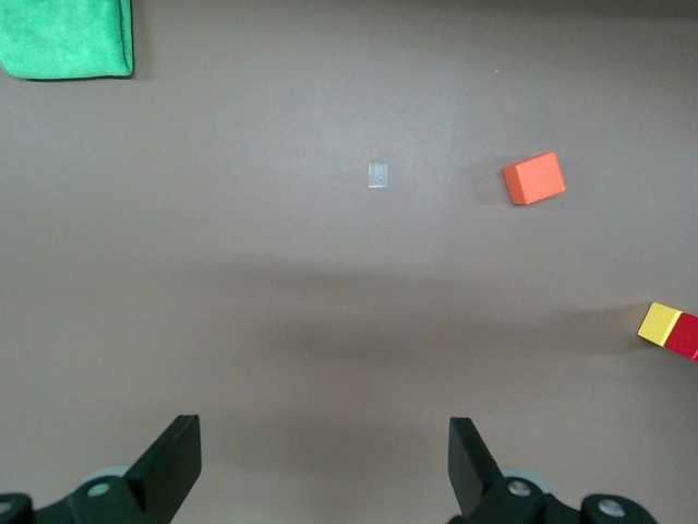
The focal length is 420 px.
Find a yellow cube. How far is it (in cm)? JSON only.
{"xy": [660, 321], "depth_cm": 53.7}
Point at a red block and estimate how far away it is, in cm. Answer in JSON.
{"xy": [682, 341], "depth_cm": 50.0}
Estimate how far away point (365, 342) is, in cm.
57.3
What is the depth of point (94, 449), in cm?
60.8
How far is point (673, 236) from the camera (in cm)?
54.3
